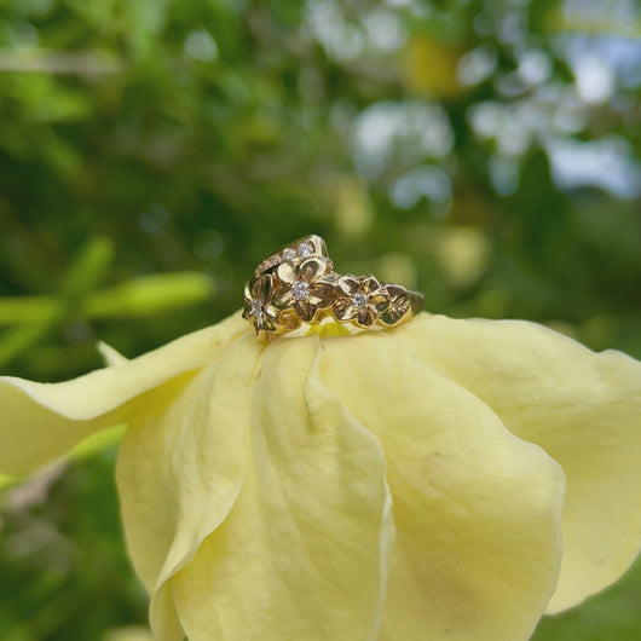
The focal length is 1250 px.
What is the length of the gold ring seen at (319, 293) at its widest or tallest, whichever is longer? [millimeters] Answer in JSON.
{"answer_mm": 20}

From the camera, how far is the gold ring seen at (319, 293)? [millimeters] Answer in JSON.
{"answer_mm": 141}

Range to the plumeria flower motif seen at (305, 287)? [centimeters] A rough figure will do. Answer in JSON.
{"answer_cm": 14}

